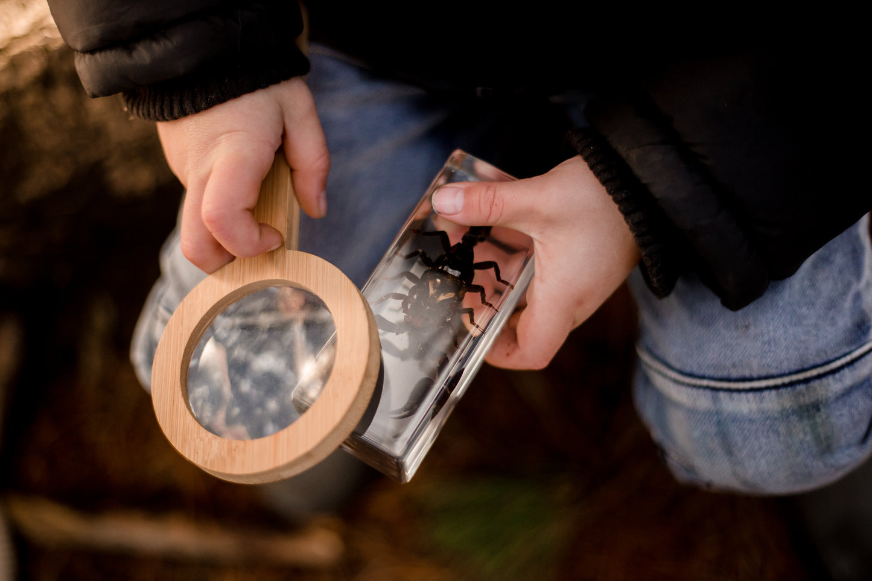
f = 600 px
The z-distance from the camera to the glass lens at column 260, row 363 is 192 millimetres.
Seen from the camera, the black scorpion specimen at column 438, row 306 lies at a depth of 212 millimetres.
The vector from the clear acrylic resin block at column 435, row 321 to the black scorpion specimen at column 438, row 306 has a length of 6 millimetres.
